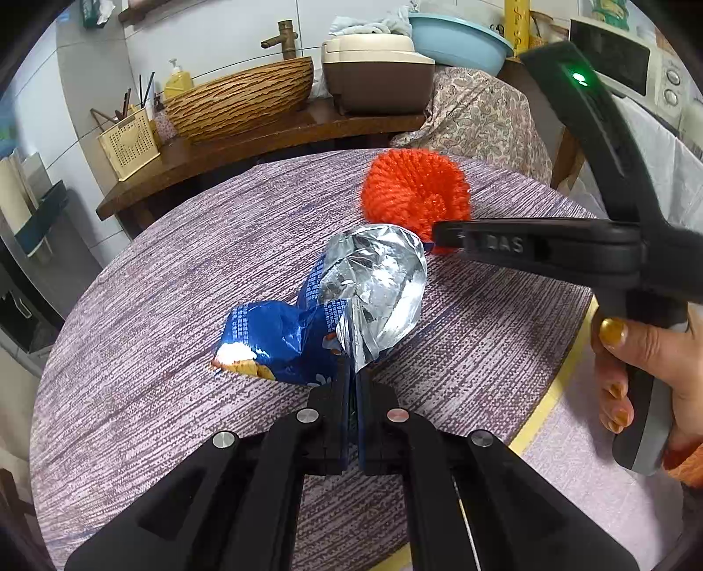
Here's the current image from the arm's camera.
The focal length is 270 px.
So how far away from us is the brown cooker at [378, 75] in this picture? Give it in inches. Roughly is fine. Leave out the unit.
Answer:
15
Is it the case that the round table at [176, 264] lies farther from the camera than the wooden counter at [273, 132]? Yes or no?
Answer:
No
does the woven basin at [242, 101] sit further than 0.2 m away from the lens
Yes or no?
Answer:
Yes
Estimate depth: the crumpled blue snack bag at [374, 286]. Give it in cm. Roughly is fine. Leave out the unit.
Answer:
12
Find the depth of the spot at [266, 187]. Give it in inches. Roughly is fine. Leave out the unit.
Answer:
11
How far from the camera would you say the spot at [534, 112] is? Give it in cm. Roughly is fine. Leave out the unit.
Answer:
71
